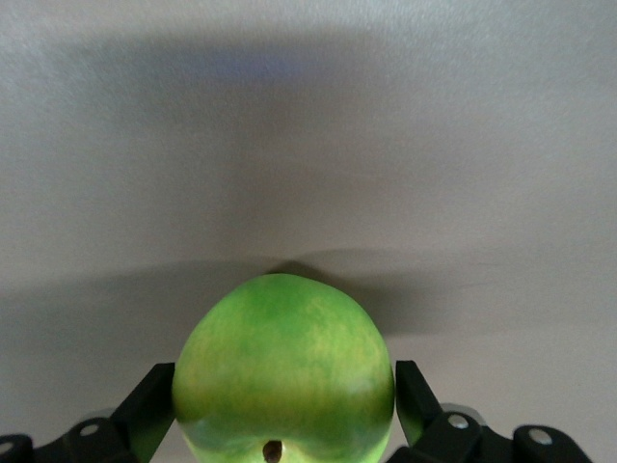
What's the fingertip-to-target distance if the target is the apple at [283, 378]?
about 2.2 in
